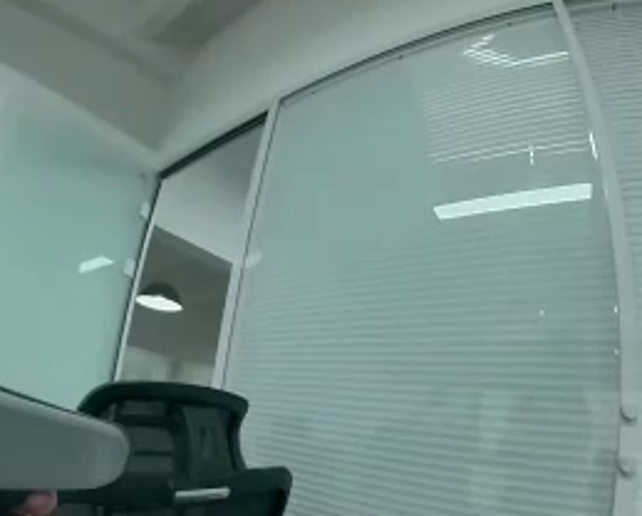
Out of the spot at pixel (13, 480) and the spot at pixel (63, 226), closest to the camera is the spot at pixel (13, 480).
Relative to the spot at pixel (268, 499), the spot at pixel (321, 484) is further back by 183 mm.
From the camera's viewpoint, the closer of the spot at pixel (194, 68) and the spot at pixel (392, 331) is the spot at pixel (392, 331).
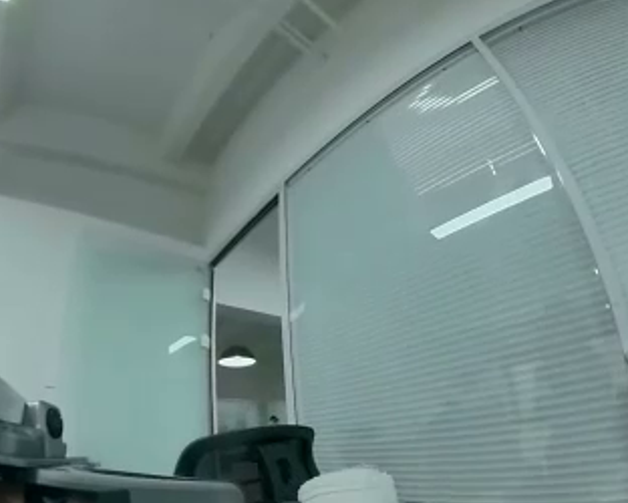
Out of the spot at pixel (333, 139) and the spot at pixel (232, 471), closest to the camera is the spot at pixel (232, 471).
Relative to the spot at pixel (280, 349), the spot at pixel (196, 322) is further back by 592 mm.
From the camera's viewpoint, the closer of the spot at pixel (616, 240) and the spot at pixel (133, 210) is the spot at pixel (616, 240).
